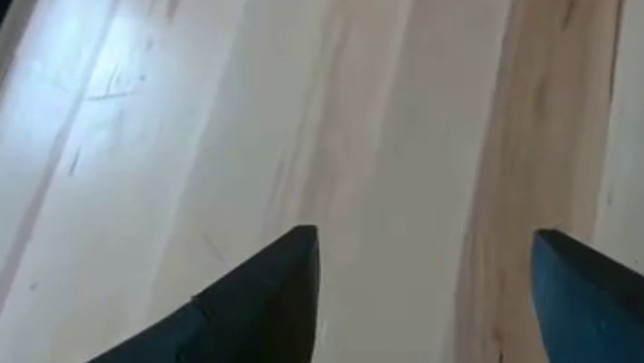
Quick one: depth of the spot at pixel (x=414, y=206)?
0.227 metres
Estimate how far from the lens the spot at pixel (x=572, y=22) is.
0.220 metres
Farther one, the spot at pixel (x=68, y=111) or the spot at pixel (x=643, y=84)?
the spot at pixel (x=68, y=111)
The spot at pixel (x=207, y=200) vs the spot at pixel (x=619, y=137): how much deeper into the scene is the first?
0.072 metres
So is the spot at pixel (x=385, y=264) further from the camera than 0.1 metres, would you say?
yep
Please determine how far apart the spot at pixel (x=385, y=264) and the spot at pixel (x=68, y=111) are.
0.205 metres
How far is the spot at pixel (x=572, y=22) located from the spot at pixel (x=207, y=200)?
0.173 metres
